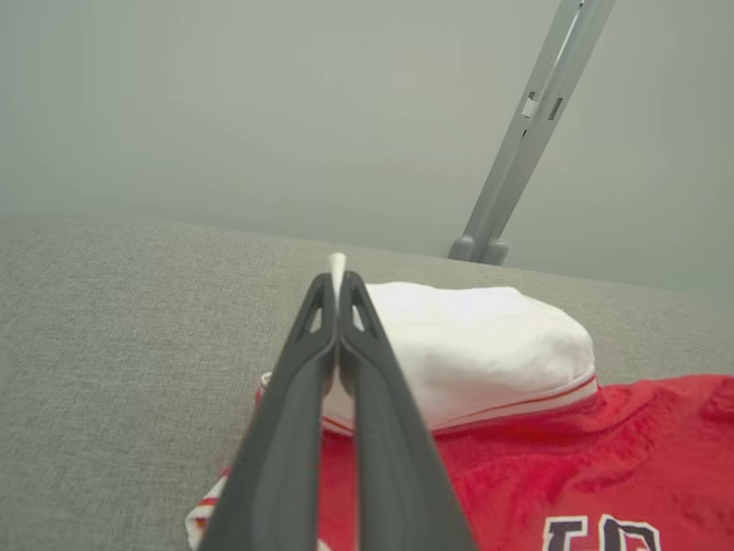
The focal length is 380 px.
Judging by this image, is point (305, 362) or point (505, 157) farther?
point (505, 157)

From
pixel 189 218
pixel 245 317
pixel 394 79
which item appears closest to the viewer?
pixel 245 317

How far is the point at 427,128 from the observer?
1.960 feet

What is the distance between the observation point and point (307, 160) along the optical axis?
60.1 centimetres

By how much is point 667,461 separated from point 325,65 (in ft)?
1.81

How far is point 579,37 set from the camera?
0.55 meters

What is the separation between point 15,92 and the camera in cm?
47.2

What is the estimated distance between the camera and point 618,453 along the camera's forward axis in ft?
0.74

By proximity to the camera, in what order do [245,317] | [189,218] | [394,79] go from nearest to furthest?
[245,317]
[394,79]
[189,218]

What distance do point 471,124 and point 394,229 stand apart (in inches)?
8.47

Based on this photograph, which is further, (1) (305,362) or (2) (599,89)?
(2) (599,89)

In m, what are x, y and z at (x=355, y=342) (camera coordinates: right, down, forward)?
(-0.002, 0.014, 0.080)

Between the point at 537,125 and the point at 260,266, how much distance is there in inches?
21.09

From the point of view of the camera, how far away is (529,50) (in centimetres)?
54.7

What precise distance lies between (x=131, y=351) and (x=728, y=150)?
0.93 metres

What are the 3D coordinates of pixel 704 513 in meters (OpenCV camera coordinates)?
(0.178, 0.126, 0.208)

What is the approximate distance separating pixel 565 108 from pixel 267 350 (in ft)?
2.02

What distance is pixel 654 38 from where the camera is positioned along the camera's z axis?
1.825 ft

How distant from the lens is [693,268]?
2.762 ft

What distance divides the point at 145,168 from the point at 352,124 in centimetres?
34.6

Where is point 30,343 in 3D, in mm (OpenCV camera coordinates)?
(-192, 39, 192)

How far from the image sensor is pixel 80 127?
51.7 centimetres

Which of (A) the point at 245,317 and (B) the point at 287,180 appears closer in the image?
(A) the point at 245,317
